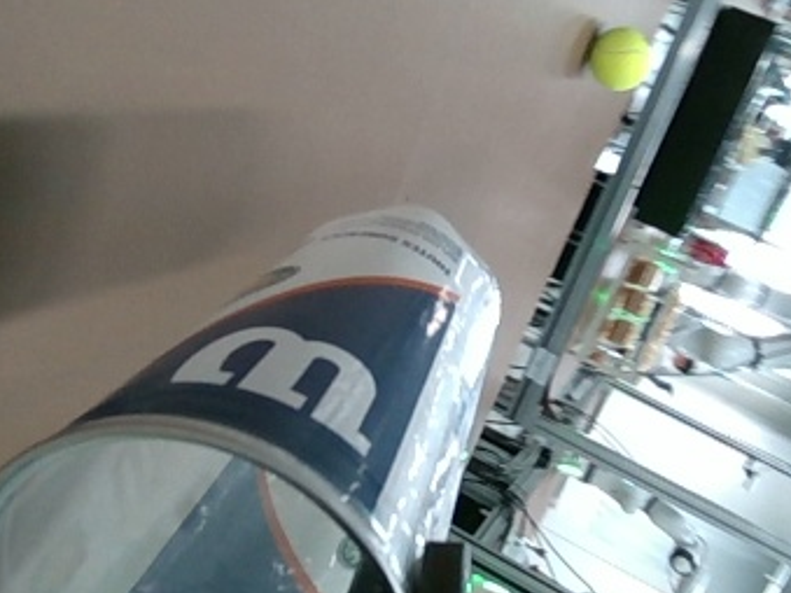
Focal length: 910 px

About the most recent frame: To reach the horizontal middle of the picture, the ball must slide left.
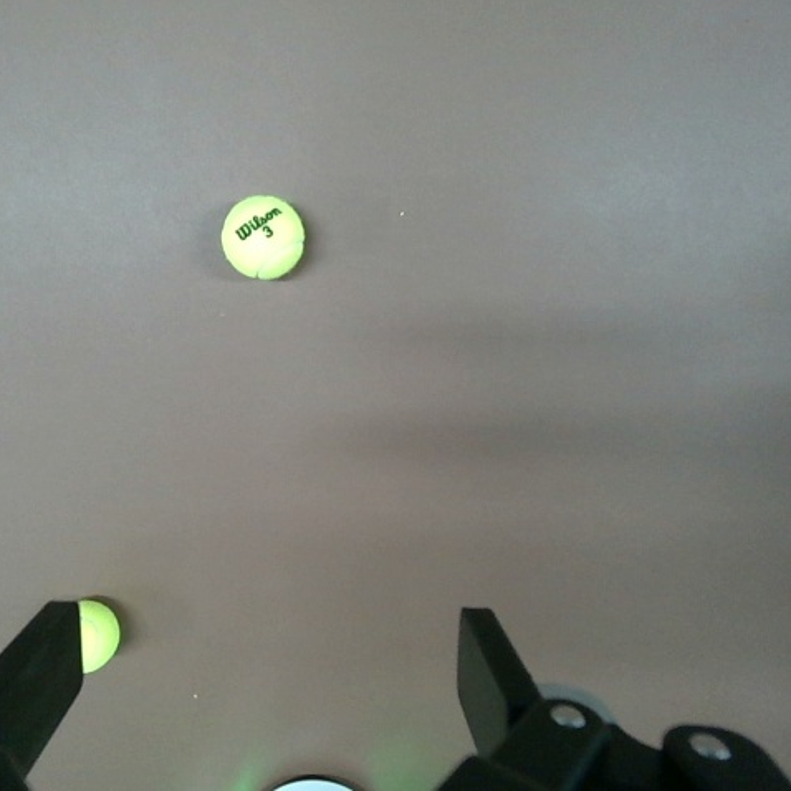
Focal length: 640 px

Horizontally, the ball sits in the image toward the left.
